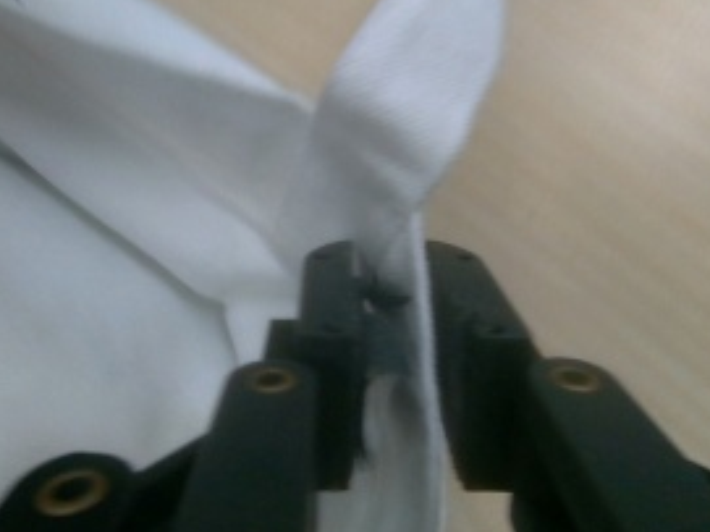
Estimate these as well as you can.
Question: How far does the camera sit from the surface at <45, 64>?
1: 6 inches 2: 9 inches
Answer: 1: 6 inches

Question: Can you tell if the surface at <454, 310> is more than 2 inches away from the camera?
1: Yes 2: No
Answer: 1: Yes

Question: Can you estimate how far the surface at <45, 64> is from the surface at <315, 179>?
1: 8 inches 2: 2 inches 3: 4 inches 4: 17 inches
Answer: 3: 4 inches

